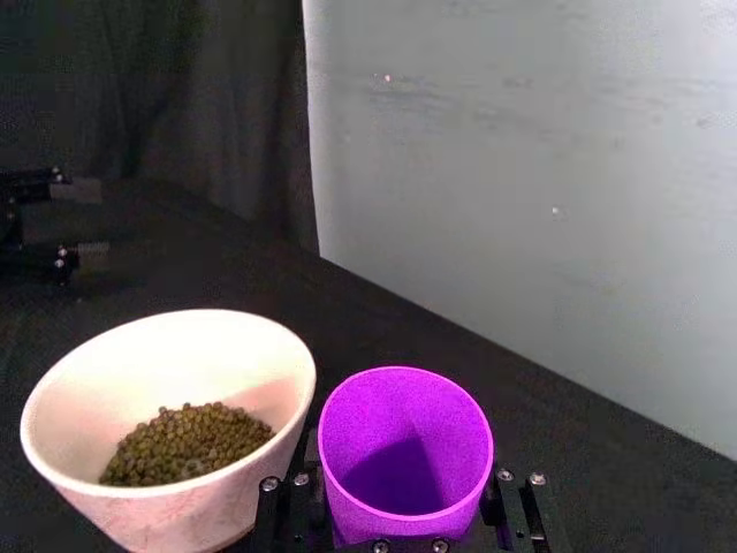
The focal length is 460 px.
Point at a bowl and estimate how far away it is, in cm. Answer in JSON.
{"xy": [196, 356], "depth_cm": 28.5}
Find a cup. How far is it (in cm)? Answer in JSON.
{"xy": [405, 442], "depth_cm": 16.5}
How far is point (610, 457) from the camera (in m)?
0.302
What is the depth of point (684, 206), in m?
0.528
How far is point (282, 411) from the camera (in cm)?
26.8
